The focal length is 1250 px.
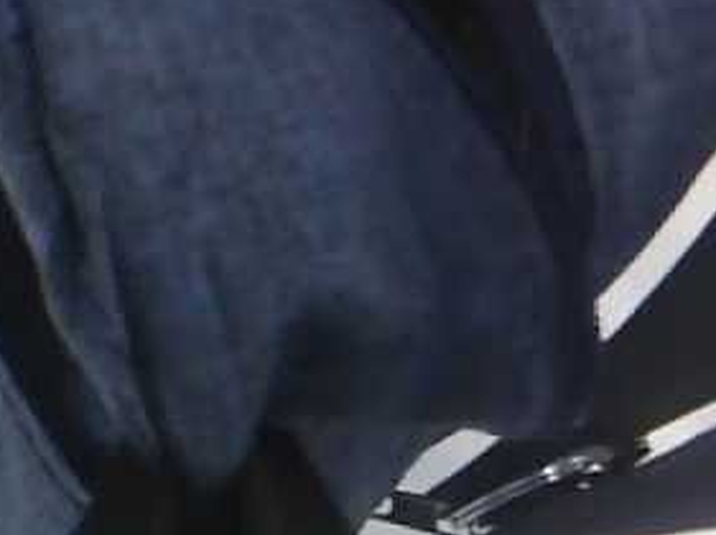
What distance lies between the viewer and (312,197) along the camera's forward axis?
9.4cm

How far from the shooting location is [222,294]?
93mm

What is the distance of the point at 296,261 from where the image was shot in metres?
0.10

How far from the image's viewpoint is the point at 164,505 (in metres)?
0.10

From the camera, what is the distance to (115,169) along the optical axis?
0.281ft

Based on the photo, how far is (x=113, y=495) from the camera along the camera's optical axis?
10.1 centimetres

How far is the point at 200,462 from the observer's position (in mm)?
98

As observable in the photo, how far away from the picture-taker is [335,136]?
0.10 m

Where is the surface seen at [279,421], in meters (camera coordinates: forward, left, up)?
(0.105, 0.007, -0.013)

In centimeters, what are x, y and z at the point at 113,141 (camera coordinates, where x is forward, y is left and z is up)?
(8.5, 1.7, 0.9)

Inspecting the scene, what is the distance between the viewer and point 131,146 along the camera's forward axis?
8.6cm
